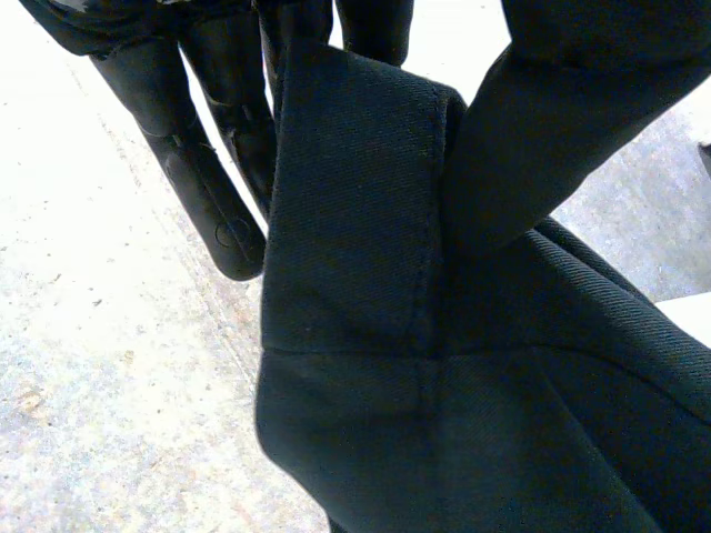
Prompt: What's the range from the camera to point column 120, row 176? Reply in plain English.
Response: Point column 120, row 176 sits about 649 mm away.

Prompt: Which has more distance from the camera: point column 60, row 471 or point column 473, row 27? Reply in plain English.
Response: Point column 473, row 27, it's more distant.

Prompt: What's the distance to point column 238, row 299 from the camera position? Reply in plain English.
Response: Roughly 677 mm from the viewpoint.

Prompt: the depth at point column 174, row 363? Reply in plain English.
Response: Roughly 614 mm from the viewpoint.

Prompt: Guess how far point column 138, row 337 is from the lens. Reply in plain English.
Response: About 604 mm.

